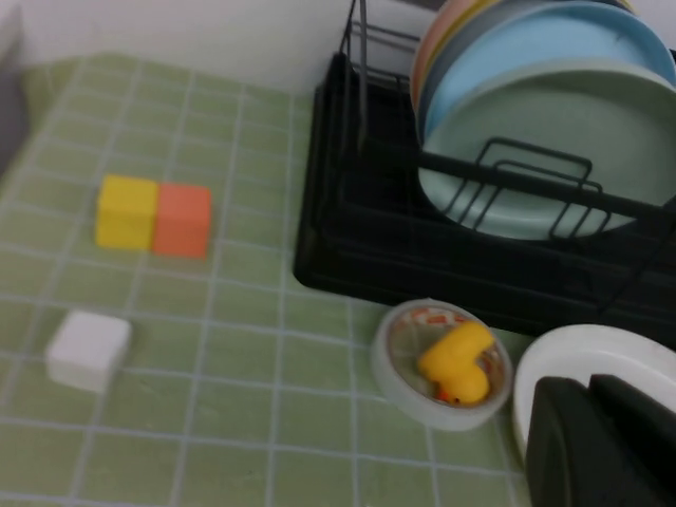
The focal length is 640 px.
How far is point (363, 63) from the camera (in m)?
0.483
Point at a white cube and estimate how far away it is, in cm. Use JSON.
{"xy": [90, 350], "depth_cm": 36.2}
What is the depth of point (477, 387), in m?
0.419
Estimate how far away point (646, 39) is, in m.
0.466
